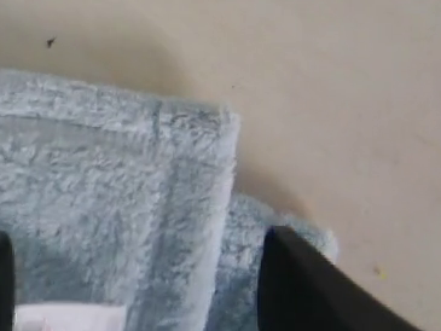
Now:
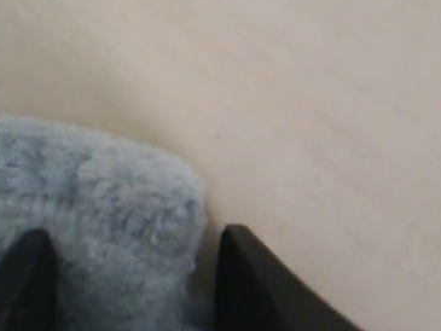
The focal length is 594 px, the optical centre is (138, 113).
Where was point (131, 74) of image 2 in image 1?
[181, 51]
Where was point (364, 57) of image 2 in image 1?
[324, 39]
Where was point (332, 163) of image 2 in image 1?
[307, 104]
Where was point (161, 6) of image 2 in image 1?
[199, 9]
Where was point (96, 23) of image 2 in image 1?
[159, 20]
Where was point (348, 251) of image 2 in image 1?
[318, 158]
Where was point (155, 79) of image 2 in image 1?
[196, 54]
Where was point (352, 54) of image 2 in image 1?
[317, 37]
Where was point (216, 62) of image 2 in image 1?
[234, 43]
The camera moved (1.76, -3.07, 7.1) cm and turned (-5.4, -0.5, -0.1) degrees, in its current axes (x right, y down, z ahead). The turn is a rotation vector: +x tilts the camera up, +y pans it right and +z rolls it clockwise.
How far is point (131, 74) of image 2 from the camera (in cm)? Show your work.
Match in image 1: (181, 51)
Lens distortion: small
With the camera's turn undone = (181, 51) rotated by (5.4, 0.5, 0.1) degrees = (187, -6)
Disparity in y = -6 - 74 = -80 px
Pixels from centre = -6 - 113 = -119 px
Depth = (focal length * move down - pixels from centre * move ahead) / disparity = (594 * (-3.07) - (-119) * 7.1) / (-80) = (-1823.58 - (-844.9)) / (-80) = -978.68 / (-80) = 12.2 cm
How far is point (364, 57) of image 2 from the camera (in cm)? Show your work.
Match in image 1: (324, 39)
Lens distortion: small
With the camera's turn undone = (324, 39) rotated by (5.4, 0.5, 0.1) degrees = (333, -19)
Disparity in y = -19 - 57 = -76 px
Pixels from centre = -19 - 113 = -132 px
Depth = (focal length * move down - pixels from centre * move ahead) / disparity = (594 * (-3.07) - (-132) * 7.1) / (-76) = (-1823.58 - (-937.2)) / (-76) = -886.38 / (-76) = 11.7 cm
